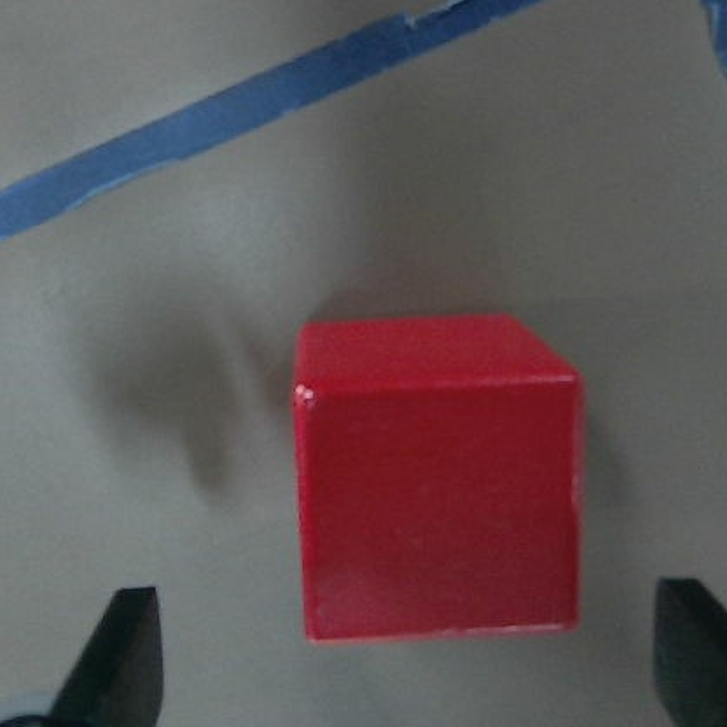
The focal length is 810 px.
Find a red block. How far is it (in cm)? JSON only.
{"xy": [441, 425], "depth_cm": 13.4}
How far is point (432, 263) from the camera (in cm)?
18.1
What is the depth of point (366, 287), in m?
0.18
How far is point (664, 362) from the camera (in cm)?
18.7
